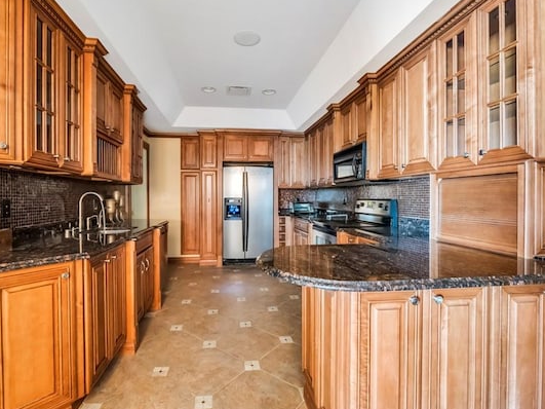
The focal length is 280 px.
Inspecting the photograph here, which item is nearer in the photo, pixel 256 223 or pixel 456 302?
pixel 456 302

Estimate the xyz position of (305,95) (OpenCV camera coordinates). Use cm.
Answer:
(44, -152, 388)

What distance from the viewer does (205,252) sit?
4.95 meters

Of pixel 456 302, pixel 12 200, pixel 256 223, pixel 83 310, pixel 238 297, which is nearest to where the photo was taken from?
pixel 456 302

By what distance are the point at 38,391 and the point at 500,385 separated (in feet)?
7.07

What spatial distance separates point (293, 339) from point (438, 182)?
5.67 feet

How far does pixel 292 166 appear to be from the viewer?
16.9 ft

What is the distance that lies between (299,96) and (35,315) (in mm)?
3835

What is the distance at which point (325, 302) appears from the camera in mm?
1366

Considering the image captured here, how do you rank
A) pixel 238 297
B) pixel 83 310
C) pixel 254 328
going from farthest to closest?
1. pixel 238 297
2. pixel 254 328
3. pixel 83 310

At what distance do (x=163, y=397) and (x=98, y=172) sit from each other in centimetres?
176

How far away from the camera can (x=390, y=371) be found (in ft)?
3.84

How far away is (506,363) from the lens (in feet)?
4.11

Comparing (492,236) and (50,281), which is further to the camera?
(492,236)

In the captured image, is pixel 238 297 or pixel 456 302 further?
pixel 238 297

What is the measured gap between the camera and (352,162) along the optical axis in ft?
10.3

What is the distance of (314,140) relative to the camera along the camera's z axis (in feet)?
15.4

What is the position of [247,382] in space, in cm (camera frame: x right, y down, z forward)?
(-17, 120, 189)

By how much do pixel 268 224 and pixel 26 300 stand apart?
12.9ft

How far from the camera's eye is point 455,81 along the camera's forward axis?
1.81 meters

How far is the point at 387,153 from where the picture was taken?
8.34ft

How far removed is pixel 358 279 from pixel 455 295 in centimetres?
45

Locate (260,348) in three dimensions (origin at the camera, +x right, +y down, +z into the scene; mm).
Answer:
(-109, 1180, 2306)
